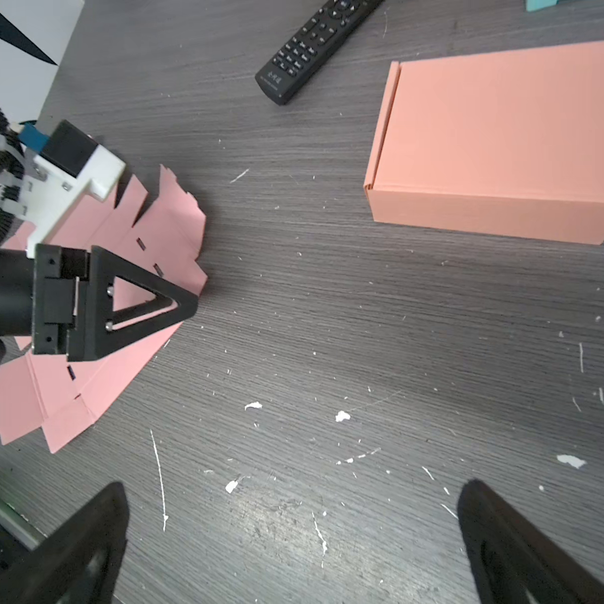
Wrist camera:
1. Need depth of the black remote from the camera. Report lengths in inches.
Looking through the camera, the black remote is about 13in away.
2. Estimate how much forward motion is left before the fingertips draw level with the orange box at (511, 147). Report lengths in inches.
To be level with the orange box, the gripper must still advance 7in.
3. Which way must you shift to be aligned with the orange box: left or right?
Measured against the claw, the orange box lies right.
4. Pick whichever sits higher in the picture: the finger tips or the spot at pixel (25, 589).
In the picture, the finger tips appear higher than the spot at pixel (25, 589).
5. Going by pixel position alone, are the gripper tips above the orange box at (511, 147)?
No.
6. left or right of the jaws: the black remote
The black remote lies to the gripper's right.
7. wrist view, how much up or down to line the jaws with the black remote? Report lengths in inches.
To bring the jaws onto the black remote vertically in the wrist view, the gripper should travel 6in up.
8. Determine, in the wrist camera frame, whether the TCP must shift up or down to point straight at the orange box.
To aim directly at the orange box, the end effector must shift, in its own camera frame, up.
